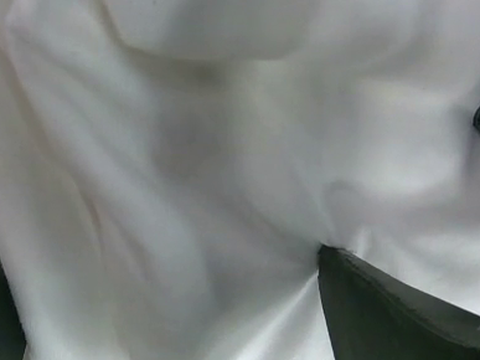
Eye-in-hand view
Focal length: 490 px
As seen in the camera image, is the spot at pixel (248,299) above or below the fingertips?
below
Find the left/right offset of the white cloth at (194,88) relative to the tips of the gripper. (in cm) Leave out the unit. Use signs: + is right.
0.4
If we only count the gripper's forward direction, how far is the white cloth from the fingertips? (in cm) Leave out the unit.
1.6
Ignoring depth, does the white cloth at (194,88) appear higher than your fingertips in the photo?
yes
